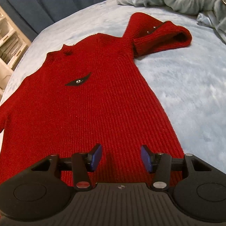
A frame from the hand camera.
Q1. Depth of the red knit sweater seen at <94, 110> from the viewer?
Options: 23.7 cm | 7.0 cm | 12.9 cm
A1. 23.7 cm

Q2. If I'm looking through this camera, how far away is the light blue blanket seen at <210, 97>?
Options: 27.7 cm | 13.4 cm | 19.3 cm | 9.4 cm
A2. 19.3 cm

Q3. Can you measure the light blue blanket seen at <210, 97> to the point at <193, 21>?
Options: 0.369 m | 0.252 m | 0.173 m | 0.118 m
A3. 0.369 m

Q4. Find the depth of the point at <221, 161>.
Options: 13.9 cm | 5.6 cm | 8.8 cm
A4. 13.9 cm

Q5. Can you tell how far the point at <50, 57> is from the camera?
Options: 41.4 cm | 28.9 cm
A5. 41.4 cm

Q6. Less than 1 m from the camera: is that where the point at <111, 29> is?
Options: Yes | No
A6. Yes

